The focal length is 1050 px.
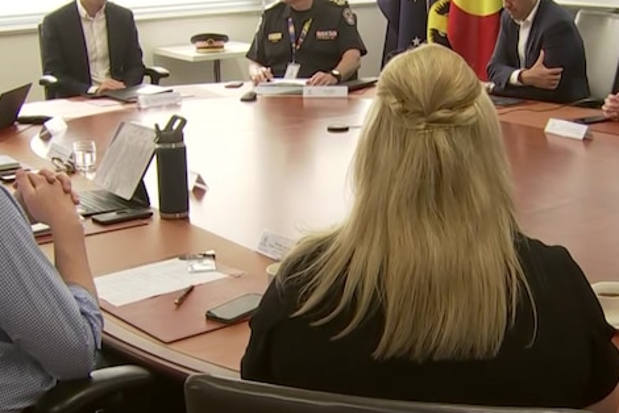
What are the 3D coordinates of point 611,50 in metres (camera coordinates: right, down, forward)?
(1.35, -0.70, 4.69)

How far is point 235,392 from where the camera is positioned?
114 cm

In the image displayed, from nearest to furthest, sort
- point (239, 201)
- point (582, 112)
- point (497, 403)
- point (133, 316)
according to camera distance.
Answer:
point (497, 403), point (133, 316), point (239, 201), point (582, 112)

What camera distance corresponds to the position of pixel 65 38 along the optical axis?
17.7ft

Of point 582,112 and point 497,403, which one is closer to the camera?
point 497,403

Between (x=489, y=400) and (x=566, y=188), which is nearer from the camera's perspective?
(x=489, y=400)

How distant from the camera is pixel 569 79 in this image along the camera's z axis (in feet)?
15.3

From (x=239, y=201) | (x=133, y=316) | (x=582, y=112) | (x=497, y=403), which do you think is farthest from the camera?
(x=582, y=112)

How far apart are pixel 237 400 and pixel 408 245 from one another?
0.35m

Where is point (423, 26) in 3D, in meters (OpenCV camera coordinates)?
(0.77, -1.22, 7.14)

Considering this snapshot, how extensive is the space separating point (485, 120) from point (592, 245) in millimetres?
1080

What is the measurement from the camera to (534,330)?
1.37m

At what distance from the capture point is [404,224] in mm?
1393

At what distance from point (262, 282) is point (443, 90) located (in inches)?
36.2

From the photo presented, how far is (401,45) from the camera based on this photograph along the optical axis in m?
7.23

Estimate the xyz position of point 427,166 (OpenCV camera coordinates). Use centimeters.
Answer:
(16, -5, 140)

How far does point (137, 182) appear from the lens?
9.34 ft

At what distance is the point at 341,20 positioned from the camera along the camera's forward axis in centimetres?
555

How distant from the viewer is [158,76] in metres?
5.69

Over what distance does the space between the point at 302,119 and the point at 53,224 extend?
2.18 metres

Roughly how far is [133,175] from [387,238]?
5.21ft

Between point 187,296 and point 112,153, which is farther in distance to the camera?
point 112,153

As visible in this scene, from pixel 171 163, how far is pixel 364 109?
1.75 m
